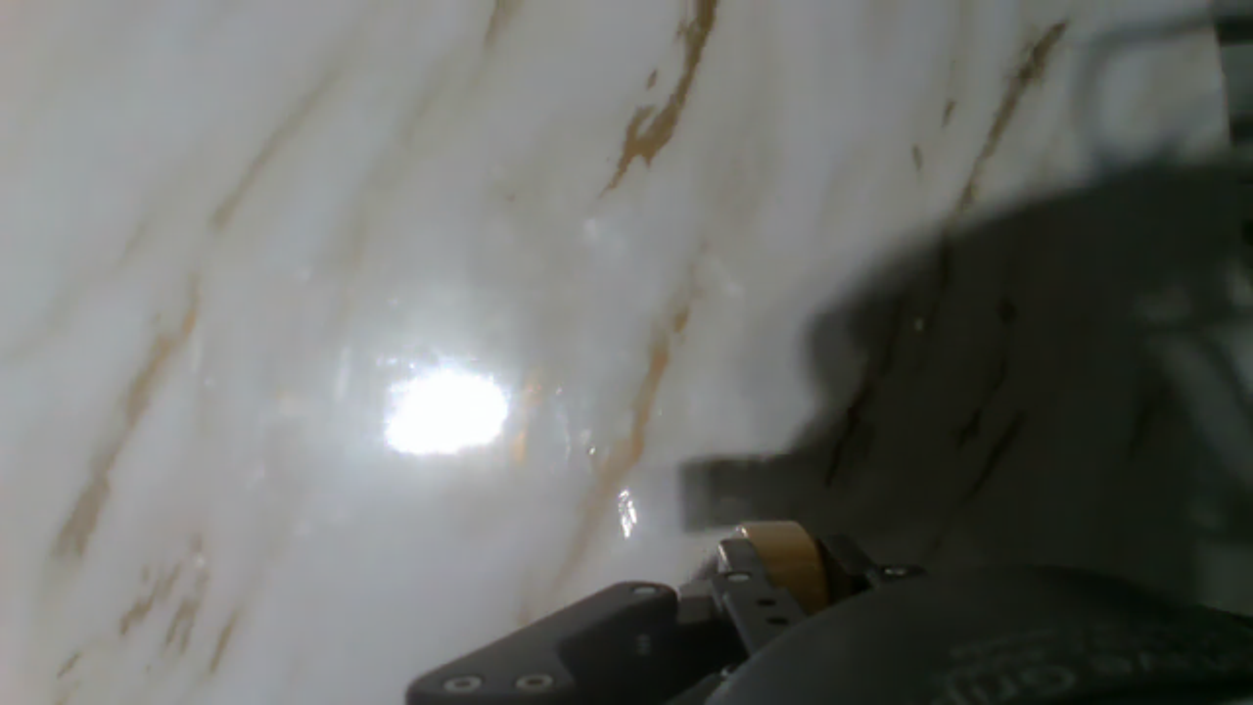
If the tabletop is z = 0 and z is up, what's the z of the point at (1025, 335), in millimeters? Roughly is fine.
0

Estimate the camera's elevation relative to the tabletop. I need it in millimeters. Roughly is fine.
379

